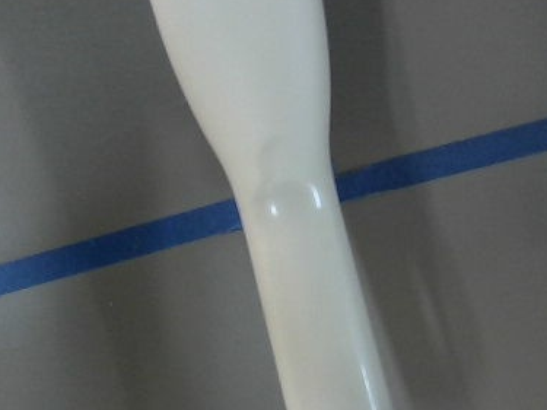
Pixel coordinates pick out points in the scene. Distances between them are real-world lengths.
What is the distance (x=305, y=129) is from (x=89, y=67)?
7.3 cm

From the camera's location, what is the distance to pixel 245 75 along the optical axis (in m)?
0.169

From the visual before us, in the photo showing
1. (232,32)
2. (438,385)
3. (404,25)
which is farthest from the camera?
(438,385)

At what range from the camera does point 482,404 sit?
22.1 centimetres

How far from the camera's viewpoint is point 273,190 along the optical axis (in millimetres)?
170

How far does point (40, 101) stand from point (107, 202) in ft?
0.117

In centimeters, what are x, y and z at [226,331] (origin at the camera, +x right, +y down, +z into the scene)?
(-1.5, 4.1, 21.8)

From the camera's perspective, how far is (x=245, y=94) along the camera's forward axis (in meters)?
0.169

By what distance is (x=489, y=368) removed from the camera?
218 millimetres

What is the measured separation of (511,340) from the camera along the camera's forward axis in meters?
0.216

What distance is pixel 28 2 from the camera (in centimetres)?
19.9

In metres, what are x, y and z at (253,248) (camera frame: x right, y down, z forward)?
(-0.005, 0.011, 0.174)

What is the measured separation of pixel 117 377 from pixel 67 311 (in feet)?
0.090

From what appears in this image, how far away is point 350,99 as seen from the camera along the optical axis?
0.661ft

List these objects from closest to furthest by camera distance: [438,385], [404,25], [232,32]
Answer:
[232,32]
[404,25]
[438,385]

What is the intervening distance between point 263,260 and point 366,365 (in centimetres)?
3.7

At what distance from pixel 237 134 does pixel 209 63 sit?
1.9 cm

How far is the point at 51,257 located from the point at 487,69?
0.146 metres

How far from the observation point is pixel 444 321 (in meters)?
0.215

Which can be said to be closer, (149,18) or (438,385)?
(149,18)

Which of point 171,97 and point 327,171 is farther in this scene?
point 171,97

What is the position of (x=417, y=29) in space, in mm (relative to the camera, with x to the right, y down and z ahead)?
(42, -51, 197)
